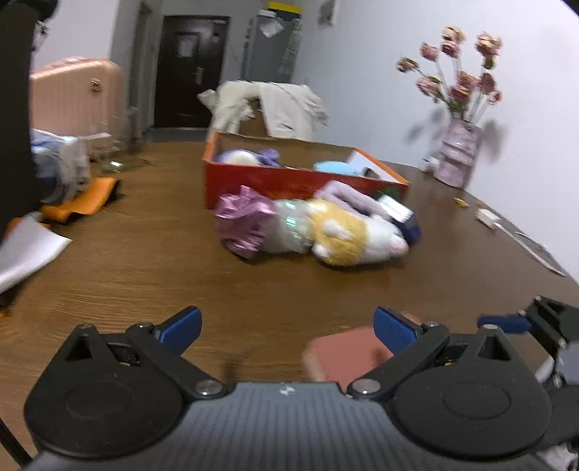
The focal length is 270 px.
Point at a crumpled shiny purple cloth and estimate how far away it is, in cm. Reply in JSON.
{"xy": [244, 221], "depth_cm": 26.2}
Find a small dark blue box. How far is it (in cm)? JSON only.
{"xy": [407, 221], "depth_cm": 34.1}
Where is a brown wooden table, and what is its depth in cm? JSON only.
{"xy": [152, 254], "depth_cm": 27.0}
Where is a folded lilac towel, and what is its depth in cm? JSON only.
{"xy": [351, 198], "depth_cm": 34.8}
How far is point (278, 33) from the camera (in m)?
2.374
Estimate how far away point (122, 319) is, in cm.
19.2
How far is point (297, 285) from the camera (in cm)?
27.1
